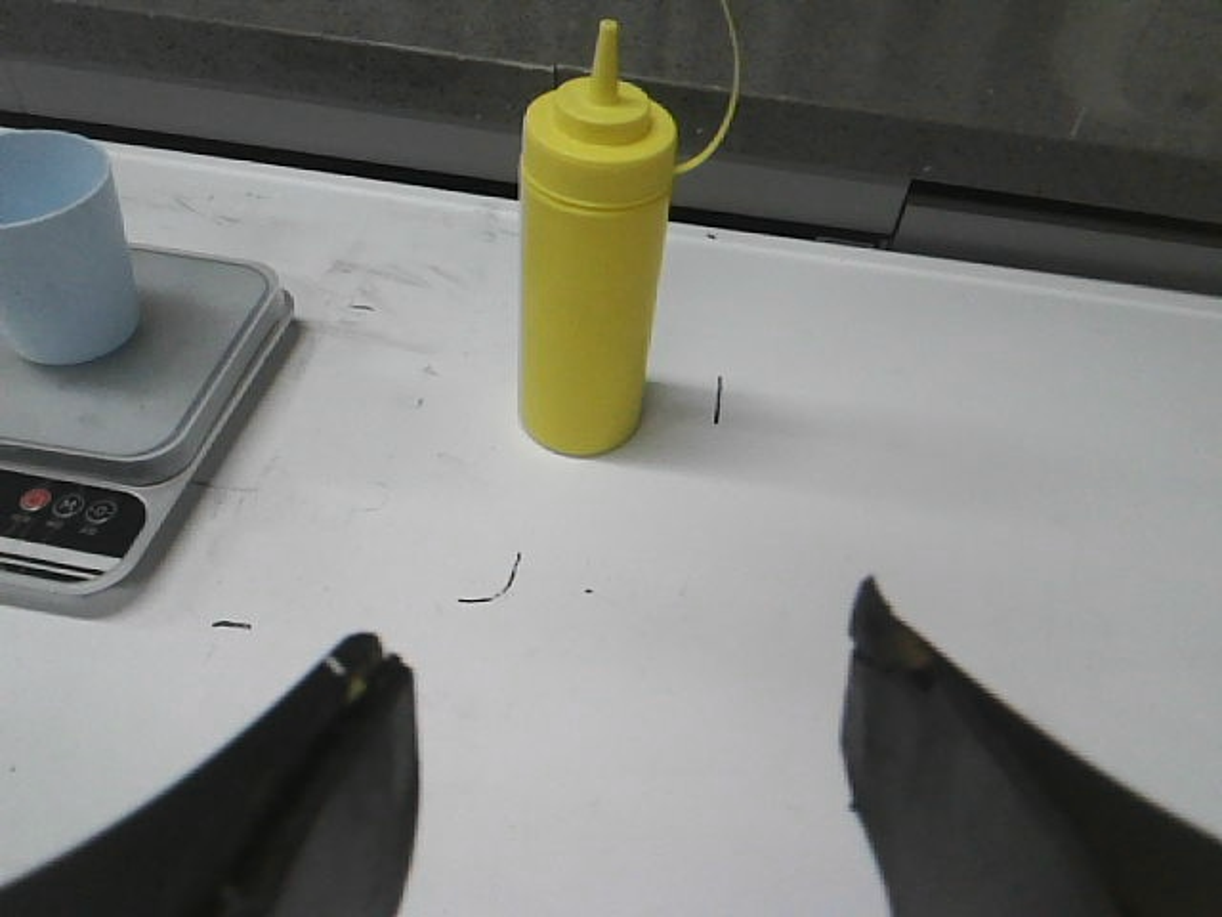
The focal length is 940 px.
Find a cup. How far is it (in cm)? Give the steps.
Location: (69, 306)
Edge pixels: (69, 134), (69, 363)
Span in pixels = 363 - 134 = 229 px
Physical span ≈ 10.0 cm
Distance = focal length × physical span / span in pixels = 940 × 10.0 / 229 = 41.0 cm
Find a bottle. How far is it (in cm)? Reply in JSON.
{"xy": [600, 144], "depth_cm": 35.2}
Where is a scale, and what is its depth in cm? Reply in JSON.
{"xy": [107, 438], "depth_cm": 40.9}
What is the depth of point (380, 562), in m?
0.414
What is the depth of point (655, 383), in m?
0.507
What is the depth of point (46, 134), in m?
0.415
